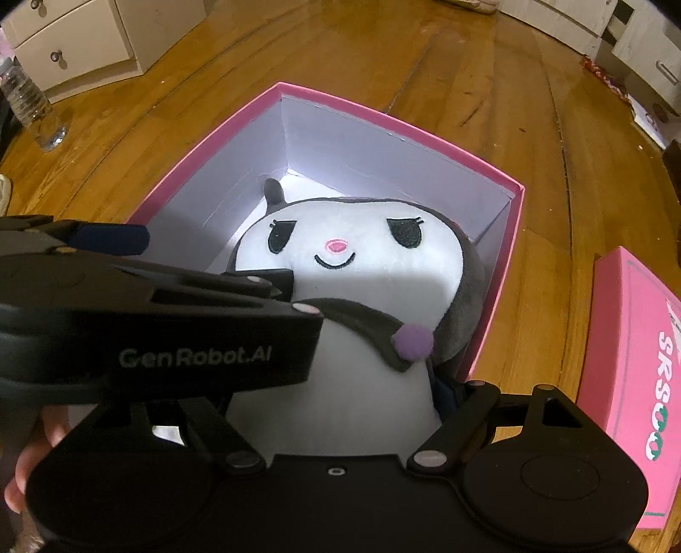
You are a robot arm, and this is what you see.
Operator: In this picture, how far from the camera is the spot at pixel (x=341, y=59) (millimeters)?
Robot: The spot at pixel (x=341, y=59) lies at roughly 381 millimeters from the camera.
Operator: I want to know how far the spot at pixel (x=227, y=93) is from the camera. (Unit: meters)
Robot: The spot at pixel (x=227, y=93) has a depth from the camera of 0.343 meters.
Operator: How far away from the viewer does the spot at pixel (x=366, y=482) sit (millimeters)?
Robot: The camera is separated from the spot at pixel (x=366, y=482) by 52 millimeters.
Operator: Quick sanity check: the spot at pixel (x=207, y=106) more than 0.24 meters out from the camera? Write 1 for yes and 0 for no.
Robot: 1
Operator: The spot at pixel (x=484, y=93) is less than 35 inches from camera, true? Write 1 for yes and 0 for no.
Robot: 1
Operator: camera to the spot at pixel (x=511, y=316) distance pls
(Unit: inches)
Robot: In this image, the depth of the spot at pixel (x=511, y=316) is roughly 9.8 inches.
